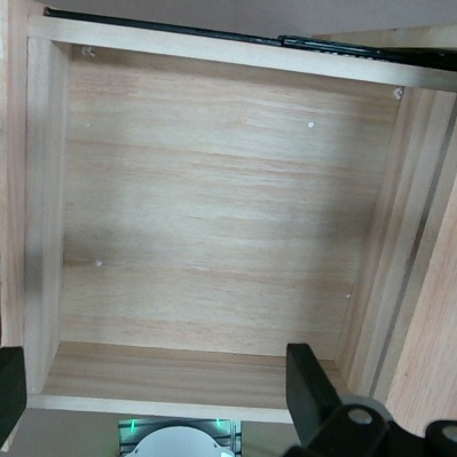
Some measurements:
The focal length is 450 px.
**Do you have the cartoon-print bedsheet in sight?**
no

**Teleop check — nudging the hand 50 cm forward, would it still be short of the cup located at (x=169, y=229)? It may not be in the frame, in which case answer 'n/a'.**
n/a

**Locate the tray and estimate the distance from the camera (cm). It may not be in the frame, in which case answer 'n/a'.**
(x=217, y=229), 38.0 cm

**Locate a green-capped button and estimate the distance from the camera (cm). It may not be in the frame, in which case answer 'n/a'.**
n/a

